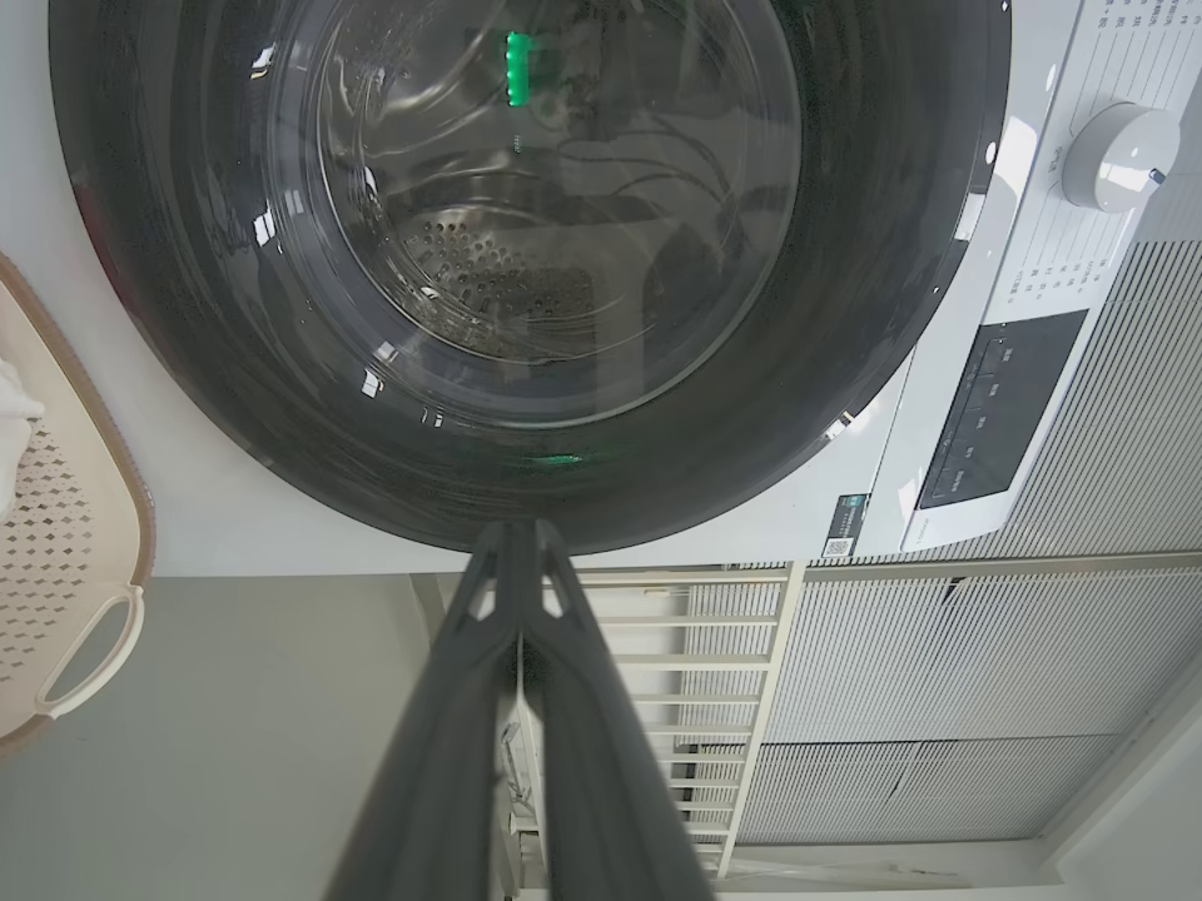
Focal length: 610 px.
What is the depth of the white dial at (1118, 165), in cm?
31.9
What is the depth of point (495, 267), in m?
0.42
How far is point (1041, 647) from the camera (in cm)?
198.4
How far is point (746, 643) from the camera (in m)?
2.00
